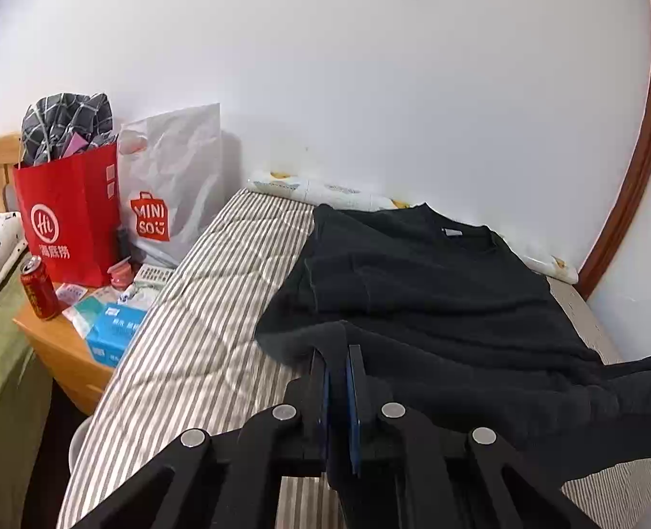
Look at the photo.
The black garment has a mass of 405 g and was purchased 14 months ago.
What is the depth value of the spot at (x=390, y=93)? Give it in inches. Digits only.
18.9
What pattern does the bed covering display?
The bed covering displays a pattern of narrow stripes.
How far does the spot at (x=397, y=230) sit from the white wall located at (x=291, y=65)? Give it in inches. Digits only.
14.5
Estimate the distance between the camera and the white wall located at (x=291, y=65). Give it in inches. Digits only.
18.1
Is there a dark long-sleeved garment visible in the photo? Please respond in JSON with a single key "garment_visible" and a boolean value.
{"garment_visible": true}
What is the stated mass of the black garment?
405 g
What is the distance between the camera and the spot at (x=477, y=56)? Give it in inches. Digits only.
16.4
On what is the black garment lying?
On the bed
